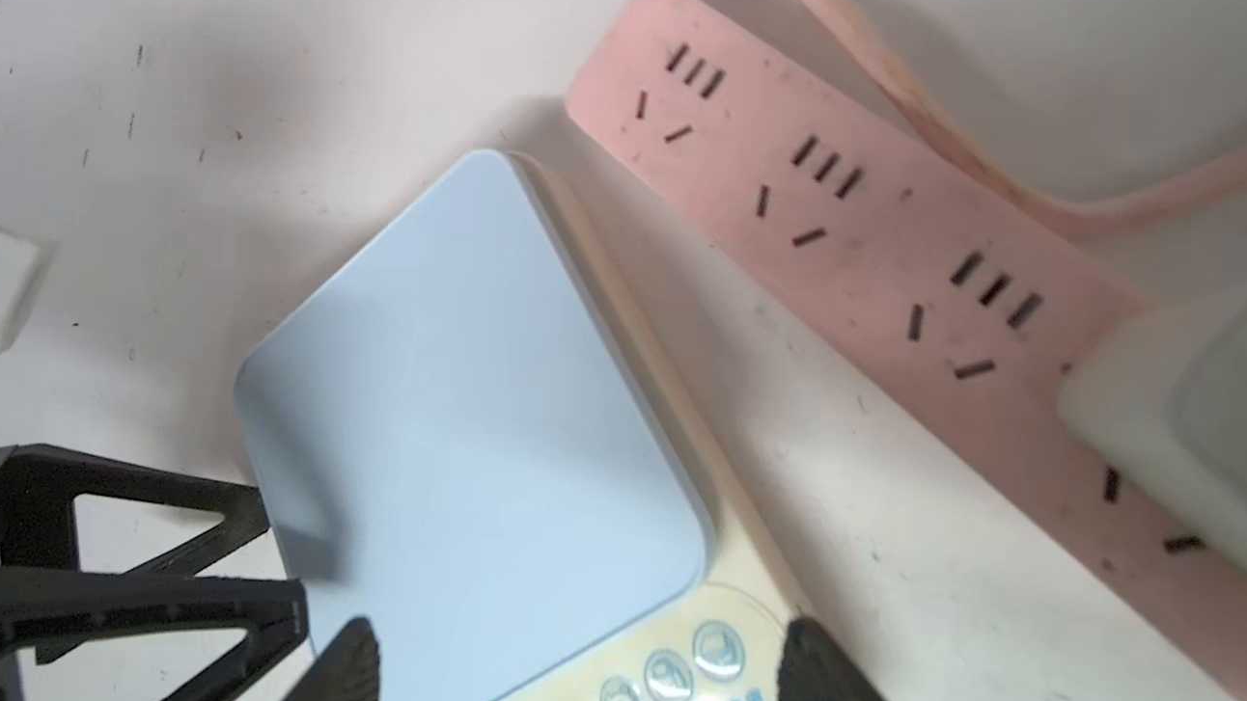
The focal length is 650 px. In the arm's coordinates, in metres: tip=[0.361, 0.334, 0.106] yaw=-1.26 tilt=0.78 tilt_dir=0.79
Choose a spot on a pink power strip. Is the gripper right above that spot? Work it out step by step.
Pink power strip: pixel (950, 297)
Spot straight below the gripper: (693, 570)
Gap right in the picture ≈ 0.057 m
Gap up in the picture ≈ 0.056 m
Picture right, in the arm's axes = (cos(yaw), sin(yaw)) = (cos(-1.26), sin(-1.26)) = (0.306, -0.952)
Picture up, in the arm's axes = (-sin(yaw), cos(yaw)) = (0.952, 0.306)
Move = gap right · picture right + gap up · picture up = 0.057 · (0.306, -0.952) + 0.056 · (0.952, 0.306) = (0.071, -0.037) m
New position = tip + move = (0.361, 0.334) + (0.071, -0.037) = (0.432, 0.297) m
Length of the move = √(0.071² + (-0.037)²) = 0.080 m
Lined up (within 0.02 m)? 0.080 ≥ 0.02, so no
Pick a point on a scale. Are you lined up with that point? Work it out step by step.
Scale: pixel (506, 498)
Spot straight below the gripper: (693, 570)
Gap right in the picture ≈ -0.050 m
Gap up in the picture ≈ 0.013 m
Picture right, in the arm's axes = (cos(yaw), sin(yaw)) = (cos(-1.26), sin(-1.26)) = (0.306, -0.952)
Picture up, in the arm's axes = (-sin(yaw), cos(yaw)) = (0.952, 0.306)
Move = gap right · picture right + gap up · picture up = -0.050 · (0.306, -0.952) + 0.013 · (0.952, 0.306) = (-0.003, 0.052) m
New position = tip + move = (0.361, 0.334) + (-0.003, 0.052) = (0.358, 0.386) m
Length of the move = √((-0.003)² + 0.052²) = 0.052 m
Lined up (within 0.02 m)? 0.052 ≥ 0.02, so no
